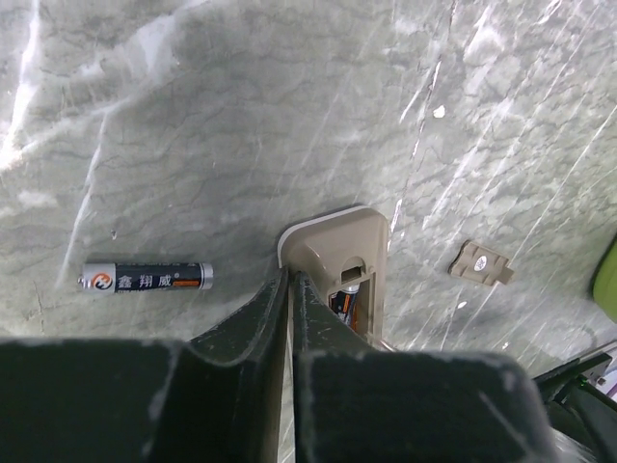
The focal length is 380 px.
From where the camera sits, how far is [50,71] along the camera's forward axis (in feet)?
0.32

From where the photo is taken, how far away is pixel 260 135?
5.27 inches

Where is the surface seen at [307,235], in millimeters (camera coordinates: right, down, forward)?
(0, 1, 150)

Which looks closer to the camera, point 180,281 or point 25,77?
point 25,77

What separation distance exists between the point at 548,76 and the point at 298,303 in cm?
18.7

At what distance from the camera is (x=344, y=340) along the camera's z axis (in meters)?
0.08

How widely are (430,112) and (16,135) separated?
0.15 m

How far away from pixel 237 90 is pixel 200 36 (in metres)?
0.02

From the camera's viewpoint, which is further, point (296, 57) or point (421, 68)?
point (421, 68)

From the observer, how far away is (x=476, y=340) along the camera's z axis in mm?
293

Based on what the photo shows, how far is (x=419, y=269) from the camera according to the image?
0.705 feet

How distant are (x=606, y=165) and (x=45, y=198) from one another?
0.34 metres

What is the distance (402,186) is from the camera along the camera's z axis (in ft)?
0.59

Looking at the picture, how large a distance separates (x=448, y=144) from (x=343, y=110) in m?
0.07

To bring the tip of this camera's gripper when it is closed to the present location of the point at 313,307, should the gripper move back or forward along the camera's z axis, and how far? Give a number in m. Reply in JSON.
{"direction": "back", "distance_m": 0.047}

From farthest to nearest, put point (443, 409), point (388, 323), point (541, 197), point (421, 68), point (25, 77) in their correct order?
point (541, 197) → point (388, 323) → point (421, 68) → point (25, 77) → point (443, 409)

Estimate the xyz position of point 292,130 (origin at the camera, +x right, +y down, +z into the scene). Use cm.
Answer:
(-0.5, -3.8, 13.9)

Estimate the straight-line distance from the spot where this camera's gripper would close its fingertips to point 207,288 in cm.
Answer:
3.4

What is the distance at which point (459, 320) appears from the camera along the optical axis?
265 mm

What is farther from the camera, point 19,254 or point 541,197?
point 541,197

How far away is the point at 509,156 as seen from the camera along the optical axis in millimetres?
210

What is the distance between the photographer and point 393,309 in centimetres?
22.0

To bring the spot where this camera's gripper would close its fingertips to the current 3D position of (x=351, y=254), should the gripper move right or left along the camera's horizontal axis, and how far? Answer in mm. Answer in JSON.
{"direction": "right", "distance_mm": 24}

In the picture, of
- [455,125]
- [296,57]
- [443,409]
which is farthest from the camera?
[455,125]

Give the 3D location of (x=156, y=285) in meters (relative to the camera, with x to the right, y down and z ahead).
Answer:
(-0.051, 0.017, 0.129)

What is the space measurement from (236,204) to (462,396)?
119mm

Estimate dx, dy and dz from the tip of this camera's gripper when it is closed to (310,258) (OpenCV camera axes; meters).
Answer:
(0.007, -0.008, 0.002)
